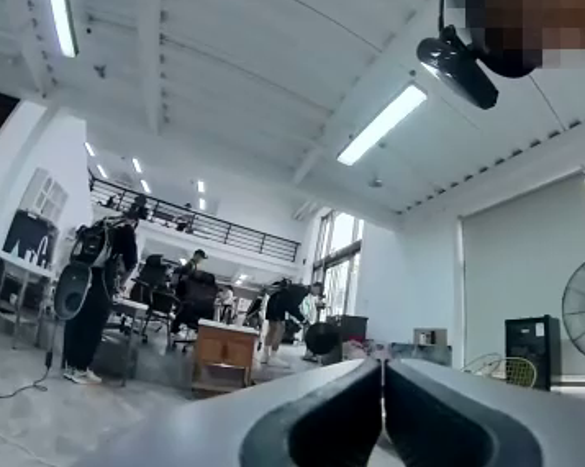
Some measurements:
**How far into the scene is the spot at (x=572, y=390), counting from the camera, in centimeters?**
Roughly 95.7 cm

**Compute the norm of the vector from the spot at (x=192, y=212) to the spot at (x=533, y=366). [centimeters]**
Roughly 824.2 cm

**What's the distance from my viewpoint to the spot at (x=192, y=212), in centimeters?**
Roughly 766.9 cm

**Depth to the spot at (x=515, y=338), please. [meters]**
Roughly 1.327 m

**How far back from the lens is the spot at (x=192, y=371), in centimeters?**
Roughly 255.5 cm

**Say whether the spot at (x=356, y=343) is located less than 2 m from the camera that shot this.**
No

